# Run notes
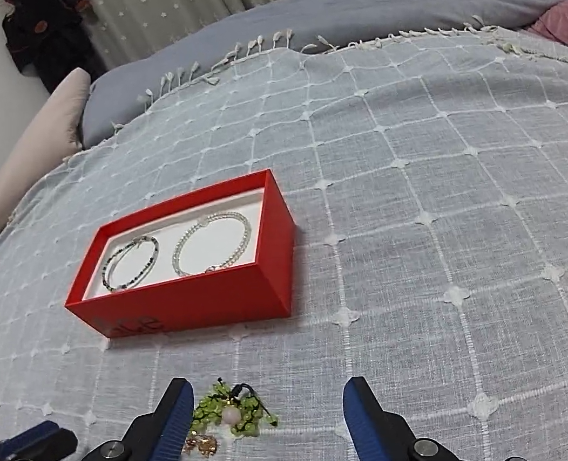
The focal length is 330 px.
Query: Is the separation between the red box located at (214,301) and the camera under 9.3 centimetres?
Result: No.
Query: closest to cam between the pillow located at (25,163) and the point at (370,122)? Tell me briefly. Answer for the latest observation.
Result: The point at (370,122), it seems.
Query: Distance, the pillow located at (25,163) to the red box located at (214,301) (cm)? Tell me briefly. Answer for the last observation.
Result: Around 89.3 centimetres, point to point.
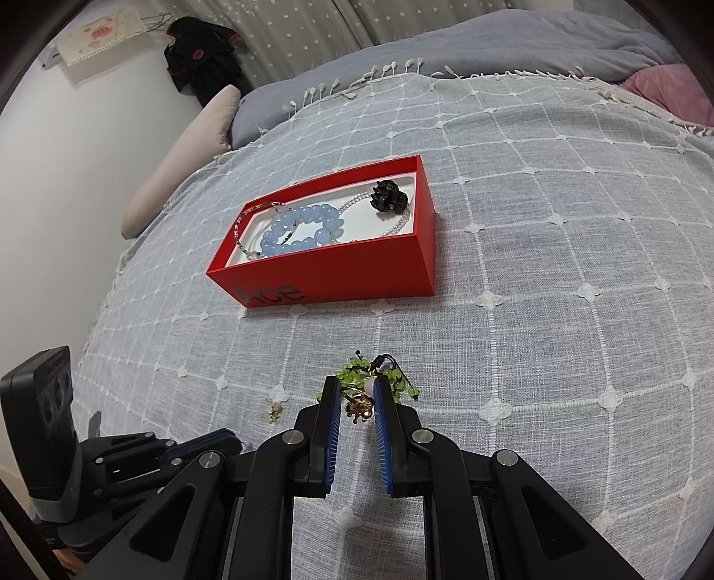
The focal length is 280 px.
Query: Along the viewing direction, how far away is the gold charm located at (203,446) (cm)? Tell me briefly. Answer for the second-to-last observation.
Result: Around 16.9 centimetres.
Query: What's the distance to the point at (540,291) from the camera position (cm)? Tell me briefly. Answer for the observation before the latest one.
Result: I'd say 16.1 centimetres.
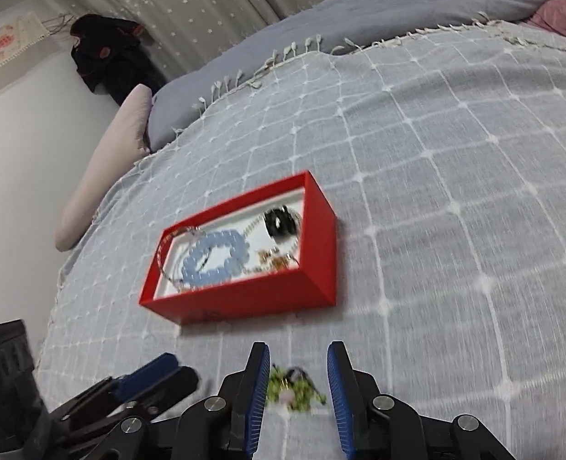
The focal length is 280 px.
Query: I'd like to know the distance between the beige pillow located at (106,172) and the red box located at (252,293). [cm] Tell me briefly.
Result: Just about 86.4 centimetres.
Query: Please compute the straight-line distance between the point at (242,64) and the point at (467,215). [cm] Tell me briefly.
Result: About 66.6 centimetres.
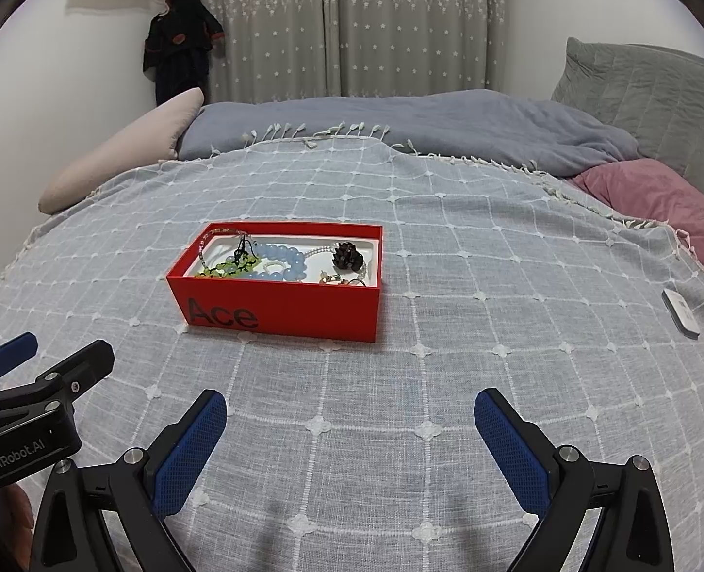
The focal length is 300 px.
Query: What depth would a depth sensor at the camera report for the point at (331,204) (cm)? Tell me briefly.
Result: Approximately 43.7 centimetres.
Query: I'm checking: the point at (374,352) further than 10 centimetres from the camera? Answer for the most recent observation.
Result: Yes.
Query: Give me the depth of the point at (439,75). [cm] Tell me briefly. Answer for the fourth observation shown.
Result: Its depth is about 175.1 centimetres.
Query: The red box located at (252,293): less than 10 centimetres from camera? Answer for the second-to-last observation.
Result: No.
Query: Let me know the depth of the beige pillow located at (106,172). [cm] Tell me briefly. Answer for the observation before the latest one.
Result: The beige pillow located at (106,172) sits about 79.7 centimetres away.
